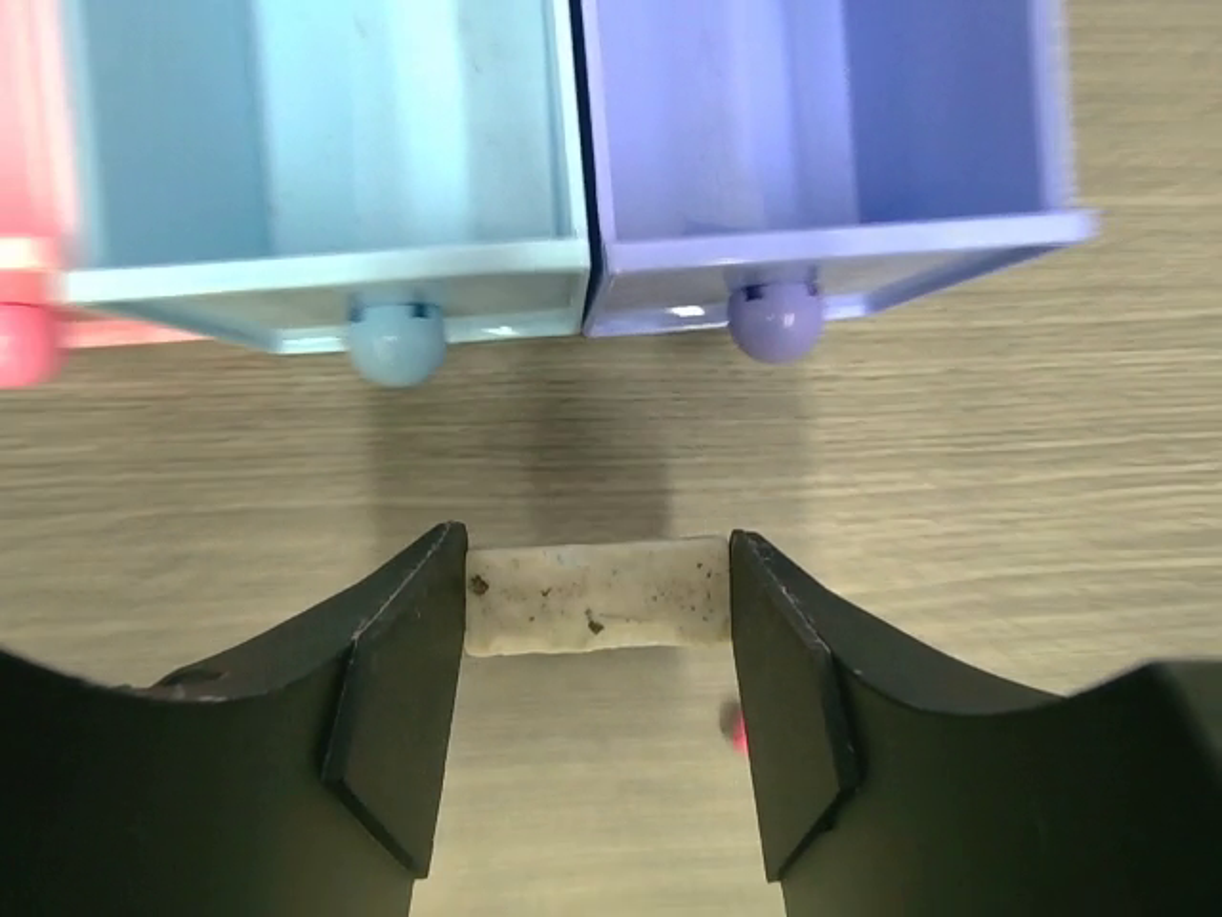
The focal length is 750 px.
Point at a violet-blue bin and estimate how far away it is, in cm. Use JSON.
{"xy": [808, 163], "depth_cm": 18.5}
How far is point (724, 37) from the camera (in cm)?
18.3
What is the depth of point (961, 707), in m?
0.063
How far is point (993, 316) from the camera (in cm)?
19.0
